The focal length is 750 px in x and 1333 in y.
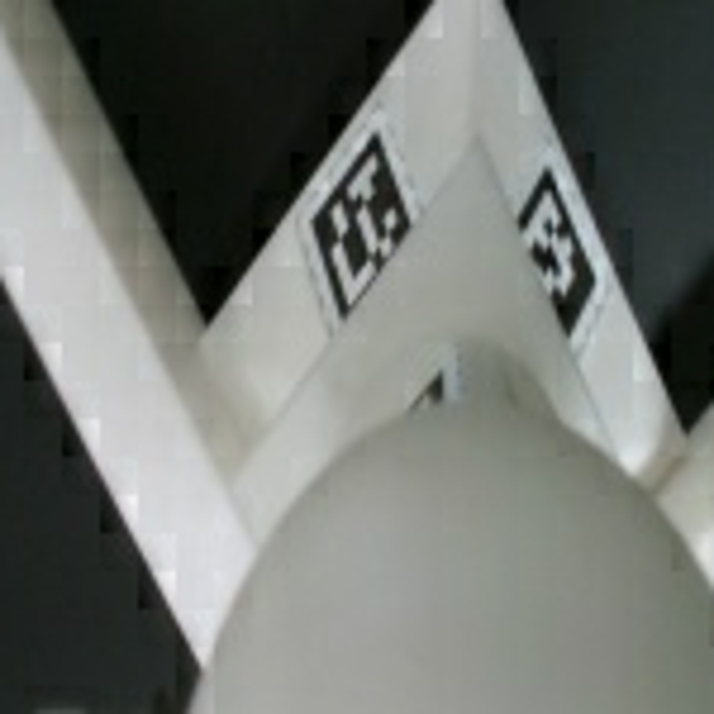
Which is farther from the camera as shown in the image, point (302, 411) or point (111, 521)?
point (111, 521)

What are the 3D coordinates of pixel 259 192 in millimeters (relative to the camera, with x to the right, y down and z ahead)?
(-24, -23, 191)

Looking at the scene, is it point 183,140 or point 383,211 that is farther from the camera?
point 183,140

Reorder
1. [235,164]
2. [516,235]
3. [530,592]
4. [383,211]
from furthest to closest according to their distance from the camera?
[235,164] > [383,211] > [516,235] > [530,592]

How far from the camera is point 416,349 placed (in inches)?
5.05

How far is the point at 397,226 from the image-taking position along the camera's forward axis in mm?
168

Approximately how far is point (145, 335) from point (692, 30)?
0.133 meters

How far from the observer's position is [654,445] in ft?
0.579

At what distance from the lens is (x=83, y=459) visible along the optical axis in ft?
0.671

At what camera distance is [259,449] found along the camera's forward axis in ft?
0.442

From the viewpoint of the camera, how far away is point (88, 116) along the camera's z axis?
184 mm

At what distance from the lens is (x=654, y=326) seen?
0.186 meters

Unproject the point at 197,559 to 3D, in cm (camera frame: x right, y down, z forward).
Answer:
(-3.5, 2.5, 17.1)

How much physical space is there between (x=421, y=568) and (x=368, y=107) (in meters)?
0.124

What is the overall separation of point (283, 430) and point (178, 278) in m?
0.070

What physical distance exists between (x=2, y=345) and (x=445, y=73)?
0.121m

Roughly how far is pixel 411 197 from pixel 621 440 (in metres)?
0.059

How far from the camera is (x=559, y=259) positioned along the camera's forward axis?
0.170m

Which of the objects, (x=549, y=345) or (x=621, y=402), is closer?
(x=549, y=345)

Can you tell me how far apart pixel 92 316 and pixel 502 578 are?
0.417 ft

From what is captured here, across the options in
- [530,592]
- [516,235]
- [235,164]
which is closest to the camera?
[530,592]

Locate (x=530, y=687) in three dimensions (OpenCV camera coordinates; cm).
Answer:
(1.3, 1.4, 5.7)

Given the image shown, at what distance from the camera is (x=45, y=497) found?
20.6cm
